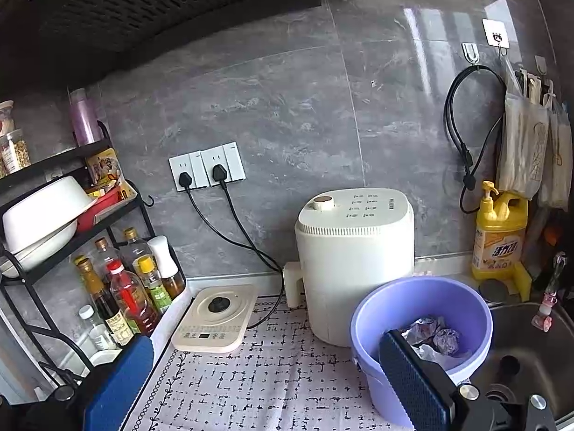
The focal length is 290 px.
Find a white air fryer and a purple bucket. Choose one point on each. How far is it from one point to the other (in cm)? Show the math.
White air fryer: at (354, 237), depth ≈ 39.8 cm
Purple bucket: at (398, 302), depth ≈ 40.7 cm
Gap in the image plane ≈ 12.8 cm
Depth gap = 40.7 - 39.8 = 0.9 cm
Straight-line distance = √(gap in the image plane² + depth gap²) = √(12.8² + 0.9²) = 12.8 cm
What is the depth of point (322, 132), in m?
0.549
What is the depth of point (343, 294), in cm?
45.0
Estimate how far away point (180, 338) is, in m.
0.612
